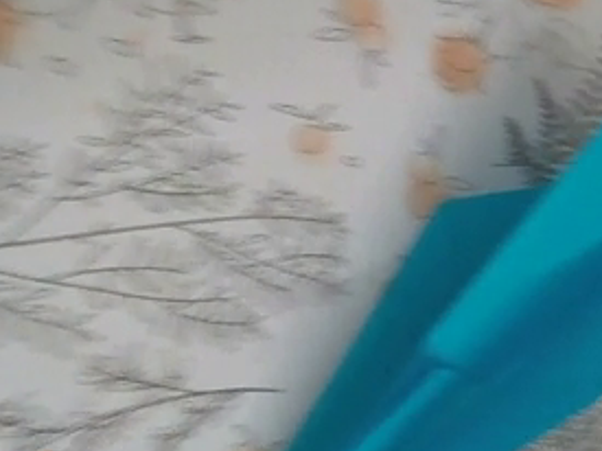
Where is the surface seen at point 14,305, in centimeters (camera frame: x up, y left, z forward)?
(-1.8, 6.7, 20.7)

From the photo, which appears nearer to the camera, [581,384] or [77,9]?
[77,9]

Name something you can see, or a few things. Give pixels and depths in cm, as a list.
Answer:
- pointed dart (482, 329): 23.4 cm

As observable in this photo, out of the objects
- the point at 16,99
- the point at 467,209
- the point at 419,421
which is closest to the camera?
the point at 16,99

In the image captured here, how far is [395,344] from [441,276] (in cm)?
2.4

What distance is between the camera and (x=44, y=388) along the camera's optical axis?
211 mm

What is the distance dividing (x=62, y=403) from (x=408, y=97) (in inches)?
5.05

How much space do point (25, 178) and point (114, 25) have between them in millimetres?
44

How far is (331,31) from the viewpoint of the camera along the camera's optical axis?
244 millimetres

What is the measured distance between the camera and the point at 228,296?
9.11 inches

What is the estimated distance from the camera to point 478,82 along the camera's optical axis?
0.882 ft

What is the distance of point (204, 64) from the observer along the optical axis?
0.745ft

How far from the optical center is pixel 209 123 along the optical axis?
228mm

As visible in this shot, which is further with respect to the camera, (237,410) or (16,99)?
(237,410)

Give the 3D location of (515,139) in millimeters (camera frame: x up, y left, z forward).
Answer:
(28, -70, 276)

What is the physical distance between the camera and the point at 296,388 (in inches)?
9.49

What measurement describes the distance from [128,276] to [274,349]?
0.150 feet

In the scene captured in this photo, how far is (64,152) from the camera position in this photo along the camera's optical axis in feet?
0.693
